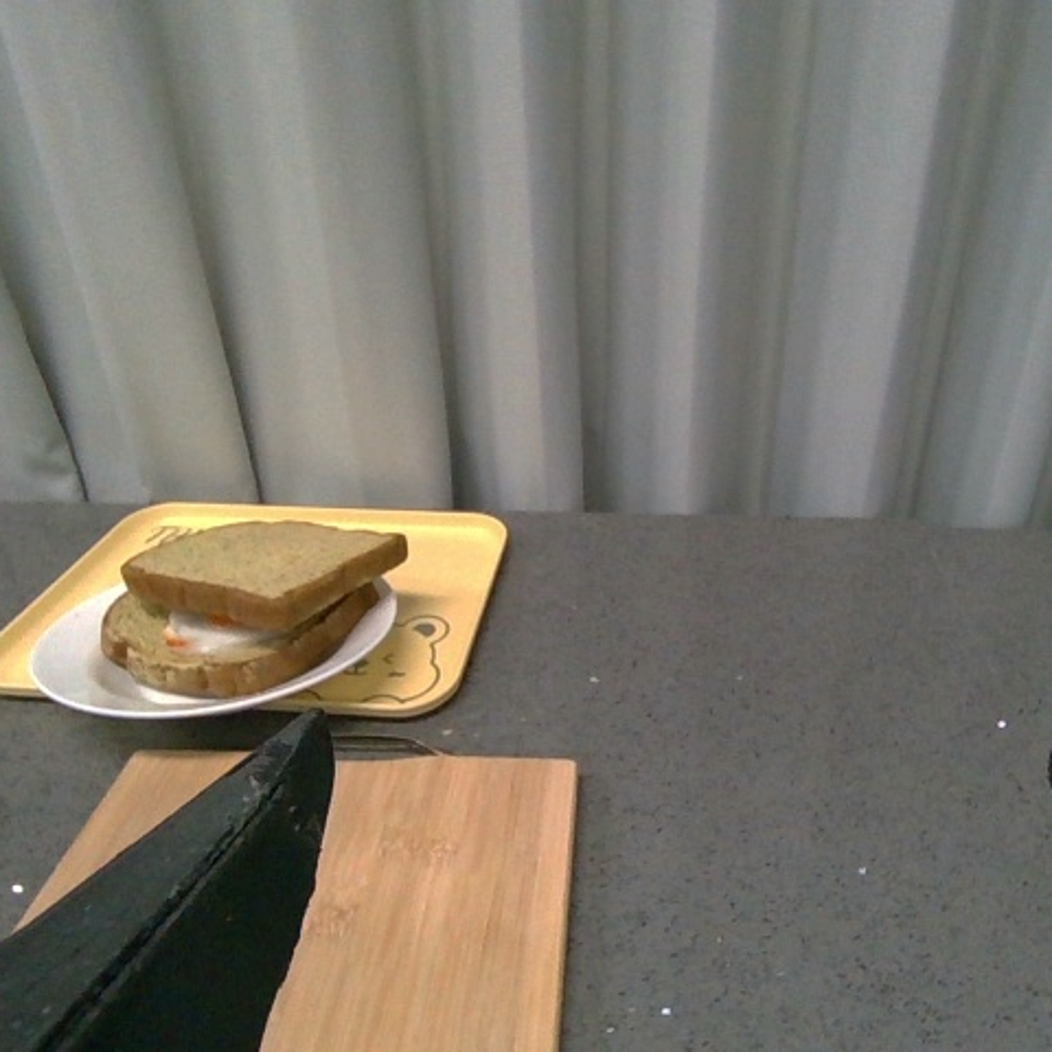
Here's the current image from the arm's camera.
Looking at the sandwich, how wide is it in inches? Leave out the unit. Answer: 6.3
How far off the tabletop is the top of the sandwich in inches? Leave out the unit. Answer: 3.5
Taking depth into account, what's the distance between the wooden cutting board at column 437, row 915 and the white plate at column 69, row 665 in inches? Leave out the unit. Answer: 11.3
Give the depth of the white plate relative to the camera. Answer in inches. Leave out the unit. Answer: 20.1
